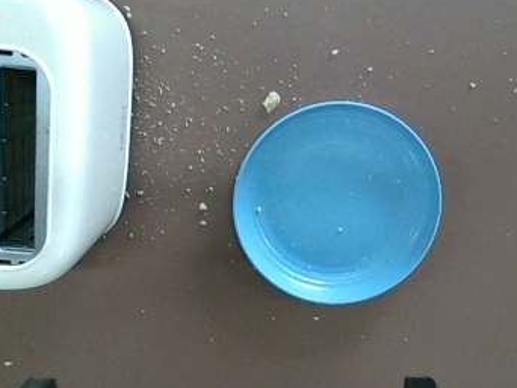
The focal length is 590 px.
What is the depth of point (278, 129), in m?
0.541
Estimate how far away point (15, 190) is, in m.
0.449
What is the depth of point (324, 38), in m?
0.546
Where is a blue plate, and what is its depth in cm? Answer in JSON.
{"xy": [336, 201], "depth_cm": 57.1}
